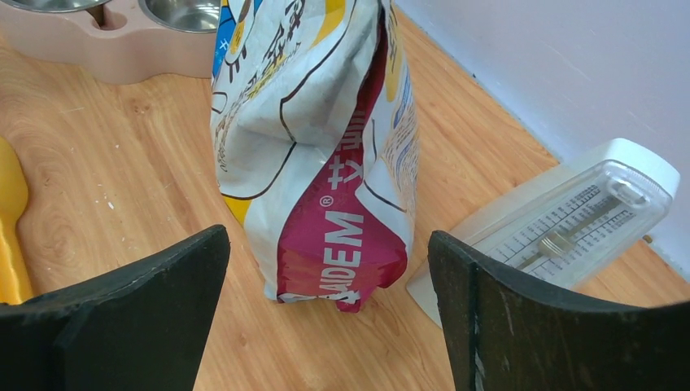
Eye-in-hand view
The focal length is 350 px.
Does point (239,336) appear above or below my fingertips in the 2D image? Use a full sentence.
In the 2D image, point (239,336) is below the fingertips.
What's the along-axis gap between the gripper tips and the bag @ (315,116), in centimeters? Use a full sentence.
Along the gripper's pointing direction, the bag @ (315,116) lies ahead of the fingertips by 2.5 cm.
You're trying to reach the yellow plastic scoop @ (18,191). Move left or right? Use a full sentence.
Relative to the gripper, the yellow plastic scoop @ (18,191) is on the left.
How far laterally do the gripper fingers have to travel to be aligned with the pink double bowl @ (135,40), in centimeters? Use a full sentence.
The sideways correction needed to align the end effector with the pink double bowl @ (135,40) is 22.1 cm to the left.
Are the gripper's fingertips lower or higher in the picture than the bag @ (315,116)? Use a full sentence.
The gripper's fingertips are lower in the picture.
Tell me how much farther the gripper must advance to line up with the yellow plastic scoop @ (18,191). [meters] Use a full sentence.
Counting only the direction the gripper points, the yellow plastic scoop @ (18,191) is ahead of the jaw tips by 0.109 m.
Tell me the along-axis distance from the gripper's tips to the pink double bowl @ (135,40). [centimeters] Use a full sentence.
The gripper's remaining advance to be level with the pink double bowl @ (135,40) is 28.9 cm.
